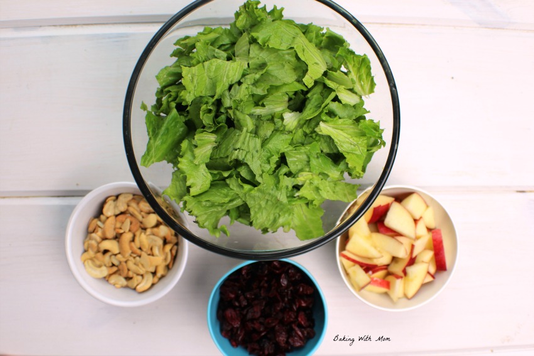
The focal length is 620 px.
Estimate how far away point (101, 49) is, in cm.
68.1
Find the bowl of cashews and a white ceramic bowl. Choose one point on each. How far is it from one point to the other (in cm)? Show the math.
Bowl of cashews: pixel (123, 247), depth ≈ 65.6 cm
White ceramic bowl: pixel (102, 285), depth ≈ 65.4 cm
Difference across the image ≈ 4.5 cm
Depth difference = 65.6 − 65.4 = 0.2 cm
Straight-line distance = √(difference across the image² + depth difference²) = √(4.5² + 0.2²) = 4.5 cm
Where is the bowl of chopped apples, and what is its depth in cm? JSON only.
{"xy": [397, 248], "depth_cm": 64.9}
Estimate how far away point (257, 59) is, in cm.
52.5
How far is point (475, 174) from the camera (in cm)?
70.3
